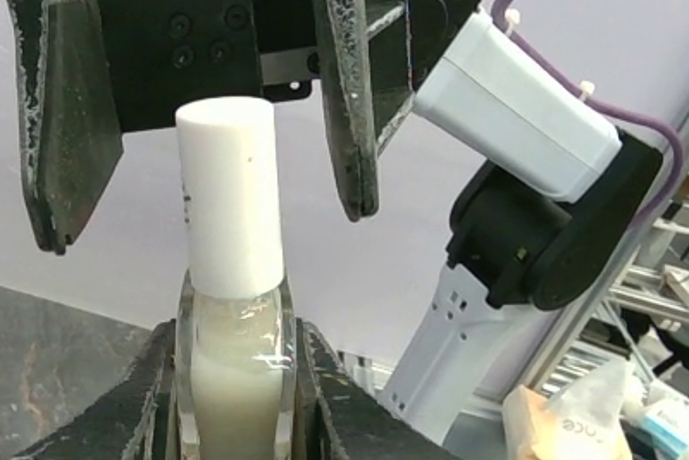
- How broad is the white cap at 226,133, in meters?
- I'd say 0.014 m.
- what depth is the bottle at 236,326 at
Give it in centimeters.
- That's 11.3 cm.
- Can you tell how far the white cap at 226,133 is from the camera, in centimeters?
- 9.9 cm.
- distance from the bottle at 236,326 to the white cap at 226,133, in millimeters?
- Around 33 mm.
